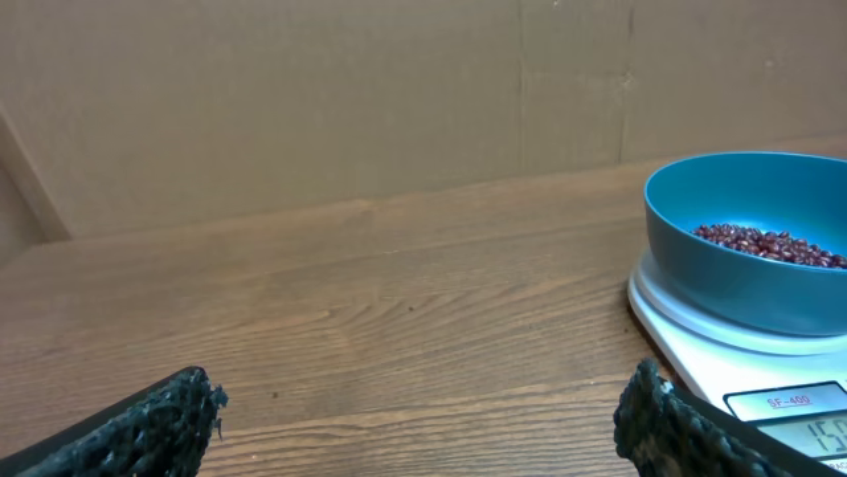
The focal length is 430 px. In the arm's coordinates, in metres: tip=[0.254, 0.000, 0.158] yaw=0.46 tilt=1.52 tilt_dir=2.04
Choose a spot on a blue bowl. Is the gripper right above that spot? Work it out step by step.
Blue bowl: pixel (769, 191)
Going straight down, the gripper lands: below the image
Error right in the image ≈ 0.269 m
Error up in the image ≈ 0.252 m
Image right, in the arm's axes = (cos(yaw), sin(yaw)) = (cos(0.46), sin(0.46)) = (0.896, 0.444)
Image up, in the arm's axes = (-sin(yaw), cos(yaw)) = (-0.444, 0.896)
Move = error right * image right + error up * image up = 0.269 * (0.896, 0.444) + 0.252 * (-0.444, 0.896) = (0.129, 0.345) m
Target = tip + move = (0.254, 0.000) + (0.129, 0.345) = (0.383, 0.345) m
Length of the move = sqrt(0.129^2 + 0.345^2) = 0.368 m
Lined up (within 0.02 m)? 0.368 >= 0.02, so no
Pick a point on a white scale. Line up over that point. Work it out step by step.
White scale: pixel (769, 376)
Going straight down, the gripper lands: below the image
Error right in the image ≈ 0.194 m
Error up in the image ≈ 0.117 m
Image right, in the arm's axes = (cos(yaw), sin(yaw)) = (cos(0.46), sin(0.46)) = (0.896, 0.444)
Image up, in the arm's axes = (-sin(yaw), cos(yaw)) = (-0.444, 0.896)
Move = error right * image right + error up * image up = 0.194 * (0.896, 0.444) + 0.117 * (-0.444, 0.896) = (0.122, 0.191) m
Target = tip + move = (0.254, 0.000) + (0.122, 0.191) = (0.376, 0.191) m
Length of the move = sqrt(0.122^2 + 0.191^2) = 0.227 m
Lined up to begin with (within 0.02 m)? 0.227 >= 0.02, so no
